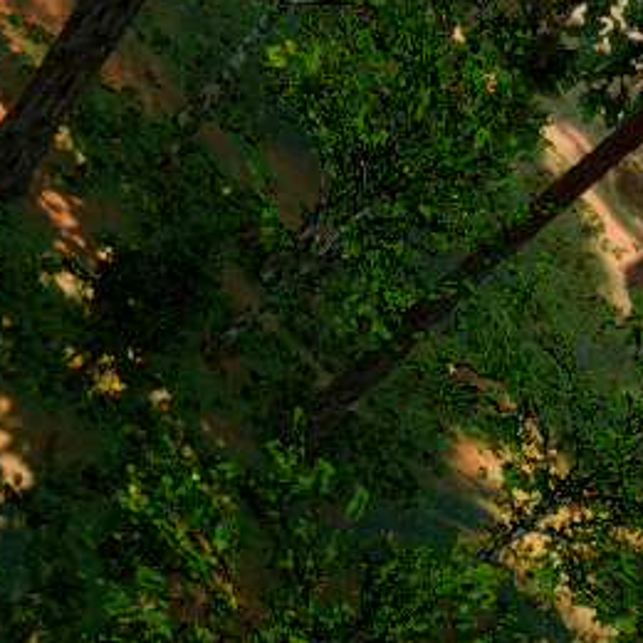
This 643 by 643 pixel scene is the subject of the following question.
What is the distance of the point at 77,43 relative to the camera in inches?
517

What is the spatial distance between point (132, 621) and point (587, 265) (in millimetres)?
25561

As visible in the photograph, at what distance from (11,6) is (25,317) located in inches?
358

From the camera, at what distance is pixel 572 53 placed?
79.3 feet

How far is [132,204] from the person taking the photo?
17.5 meters

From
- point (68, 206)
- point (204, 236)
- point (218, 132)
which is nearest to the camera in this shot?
point (204, 236)

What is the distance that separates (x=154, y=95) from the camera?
21.1 metres

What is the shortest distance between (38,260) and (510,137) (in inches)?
323

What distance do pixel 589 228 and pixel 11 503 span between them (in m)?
27.7

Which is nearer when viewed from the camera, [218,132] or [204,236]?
[204,236]

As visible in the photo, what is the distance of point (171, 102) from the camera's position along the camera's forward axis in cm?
2156

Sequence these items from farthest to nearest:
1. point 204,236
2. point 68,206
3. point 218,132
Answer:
point 218,132 > point 68,206 > point 204,236

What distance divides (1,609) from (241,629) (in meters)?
3.63

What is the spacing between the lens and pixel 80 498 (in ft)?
36.5

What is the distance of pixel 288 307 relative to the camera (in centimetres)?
2006

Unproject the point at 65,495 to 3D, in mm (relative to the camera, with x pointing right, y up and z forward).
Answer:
(-3542, -2486, 10994)

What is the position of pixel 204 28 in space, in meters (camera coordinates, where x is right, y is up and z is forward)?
(-3.41, 8.51, 24.91)

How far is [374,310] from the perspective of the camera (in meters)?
12.2

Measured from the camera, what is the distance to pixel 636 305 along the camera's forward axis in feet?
40.7

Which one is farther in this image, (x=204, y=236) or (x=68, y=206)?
(x=68, y=206)

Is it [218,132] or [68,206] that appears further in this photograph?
[218,132]

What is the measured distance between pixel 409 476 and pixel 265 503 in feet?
17.2

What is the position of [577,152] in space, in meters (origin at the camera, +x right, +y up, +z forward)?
(13.44, 8.56, 41.91)
